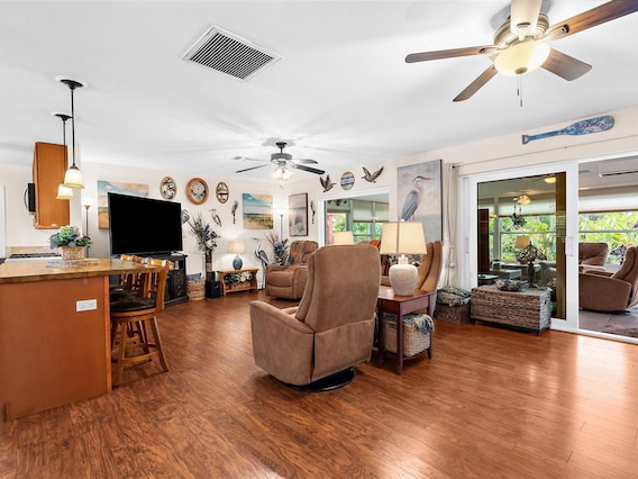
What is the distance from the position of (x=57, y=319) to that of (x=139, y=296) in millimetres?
715

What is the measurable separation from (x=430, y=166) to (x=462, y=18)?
3.16 m

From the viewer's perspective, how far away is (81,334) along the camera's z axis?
8.02 ft

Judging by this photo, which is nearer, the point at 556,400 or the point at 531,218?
the point at 556,400

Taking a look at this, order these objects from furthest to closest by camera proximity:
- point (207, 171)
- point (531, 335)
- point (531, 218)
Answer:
point (207, 171) → point (531, 218) → point (531, 335)

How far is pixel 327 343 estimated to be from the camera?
2396 mm

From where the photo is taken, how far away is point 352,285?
2401 millimetres

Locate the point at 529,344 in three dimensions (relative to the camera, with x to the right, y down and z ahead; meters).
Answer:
(2.21, 1.10, 3.44)

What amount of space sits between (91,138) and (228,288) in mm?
3388

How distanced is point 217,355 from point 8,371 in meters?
1.49

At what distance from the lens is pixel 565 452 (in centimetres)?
172

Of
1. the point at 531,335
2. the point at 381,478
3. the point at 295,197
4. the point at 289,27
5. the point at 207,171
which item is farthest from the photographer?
the point at 295,197

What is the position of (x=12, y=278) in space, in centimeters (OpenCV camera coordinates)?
(-197, 25, 219)

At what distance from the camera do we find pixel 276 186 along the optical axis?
7.76 m

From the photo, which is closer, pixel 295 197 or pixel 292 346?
pixel 292 346

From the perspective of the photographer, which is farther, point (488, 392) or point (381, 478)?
point (488, 392)

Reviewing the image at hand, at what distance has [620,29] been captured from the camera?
82.7 inches

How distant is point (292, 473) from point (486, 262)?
14.1 ft

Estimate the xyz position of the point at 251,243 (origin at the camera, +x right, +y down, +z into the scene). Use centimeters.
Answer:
(-149, 9, 736)

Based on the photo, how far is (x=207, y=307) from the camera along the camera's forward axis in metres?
5.47

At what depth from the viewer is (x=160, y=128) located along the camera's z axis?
3.97 meters

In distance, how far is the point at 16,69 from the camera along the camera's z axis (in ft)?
8.43

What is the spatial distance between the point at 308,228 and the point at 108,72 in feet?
16.1
